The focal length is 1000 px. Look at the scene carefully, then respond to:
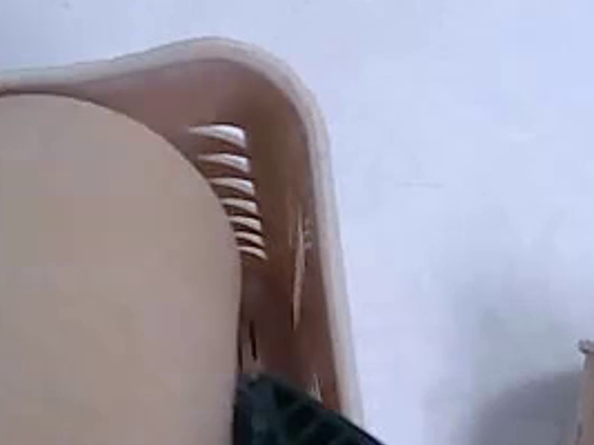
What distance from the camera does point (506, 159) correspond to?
304 mm

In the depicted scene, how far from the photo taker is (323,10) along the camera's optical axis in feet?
1.038

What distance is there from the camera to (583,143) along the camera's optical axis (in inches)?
11.96

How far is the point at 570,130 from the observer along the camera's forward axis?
0.305 meters

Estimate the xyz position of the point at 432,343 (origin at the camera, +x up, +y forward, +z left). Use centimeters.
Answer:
(-3.5, 29.2, -3.9)

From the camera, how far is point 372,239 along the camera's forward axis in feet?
0.983

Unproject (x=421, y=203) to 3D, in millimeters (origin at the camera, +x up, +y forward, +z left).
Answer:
(6, 301, -37)

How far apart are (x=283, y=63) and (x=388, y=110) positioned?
3.5 cm

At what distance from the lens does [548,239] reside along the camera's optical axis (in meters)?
0.298

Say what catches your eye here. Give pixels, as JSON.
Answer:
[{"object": "basket", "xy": [308, 256]}]

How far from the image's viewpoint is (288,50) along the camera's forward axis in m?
0.314

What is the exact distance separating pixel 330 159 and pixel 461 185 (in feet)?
0.134

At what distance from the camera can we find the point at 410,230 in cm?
30.0
